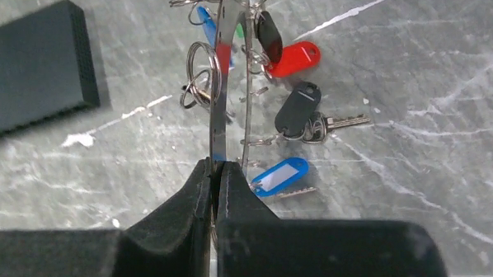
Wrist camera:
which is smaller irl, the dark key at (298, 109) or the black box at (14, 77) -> the dark key
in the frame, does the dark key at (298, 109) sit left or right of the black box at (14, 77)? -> right
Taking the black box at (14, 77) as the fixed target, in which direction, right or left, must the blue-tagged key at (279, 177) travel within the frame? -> left
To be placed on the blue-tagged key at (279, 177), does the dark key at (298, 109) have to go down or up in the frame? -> down
